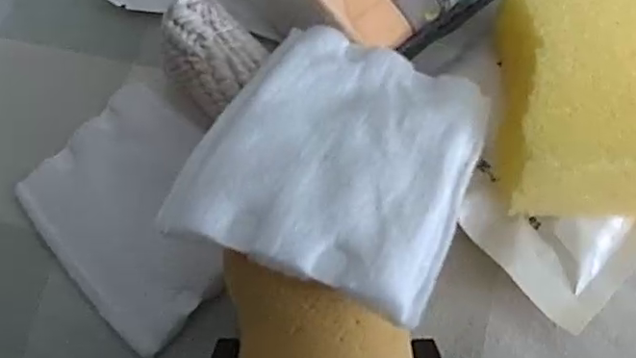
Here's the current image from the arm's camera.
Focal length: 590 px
Operator: Any idea how wide the white cloth located at (334, 169) is?
Robot: 5 cm
Operator: How far into the scene is the yellow sponge located at (618, 117), counting from the camera?
Robot: 11 cm
Operator: Say how far the white cloth located at (334, 169) is from the yellow sponge located at (618, 117).
Robot: 6 cm
Operator: Give me the range from the camera to the white cloth located at (334, 169).
Robot: 11 cm
